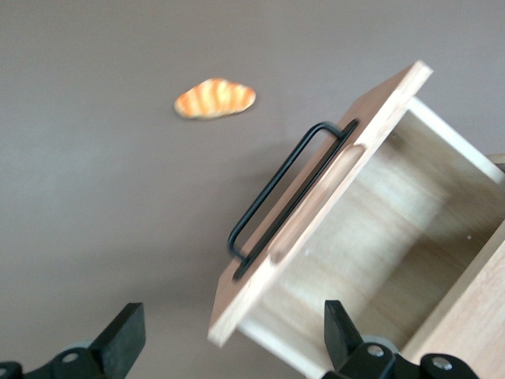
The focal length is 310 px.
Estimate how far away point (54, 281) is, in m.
0.547
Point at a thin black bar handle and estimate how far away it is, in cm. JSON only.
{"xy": [341, 134], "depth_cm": 28.3}
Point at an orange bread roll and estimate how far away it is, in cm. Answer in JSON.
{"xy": [216, 98], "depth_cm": 51.7}
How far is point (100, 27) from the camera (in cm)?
51.3
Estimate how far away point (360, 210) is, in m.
0.388
